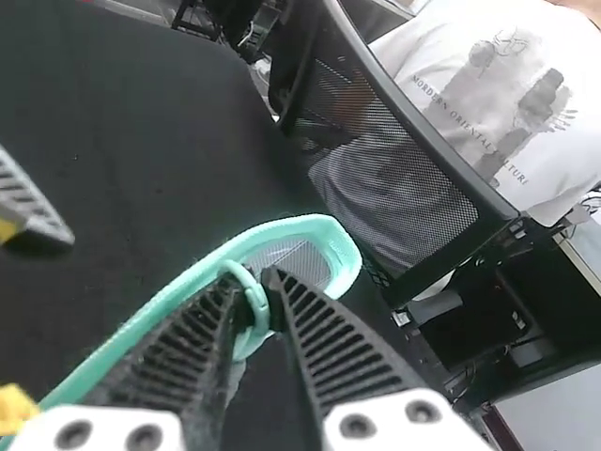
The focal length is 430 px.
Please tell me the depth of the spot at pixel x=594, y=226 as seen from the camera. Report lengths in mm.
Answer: about 1312 millimetres
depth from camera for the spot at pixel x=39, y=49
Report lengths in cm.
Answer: about 47.9 centimetres
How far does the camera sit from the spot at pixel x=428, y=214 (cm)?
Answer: about 62.8 centimetres
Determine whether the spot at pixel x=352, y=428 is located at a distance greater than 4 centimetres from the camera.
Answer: yep
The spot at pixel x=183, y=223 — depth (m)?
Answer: about 0.442 metres
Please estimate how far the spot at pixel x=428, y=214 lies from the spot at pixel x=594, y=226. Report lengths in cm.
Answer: about 99.6 centimetres
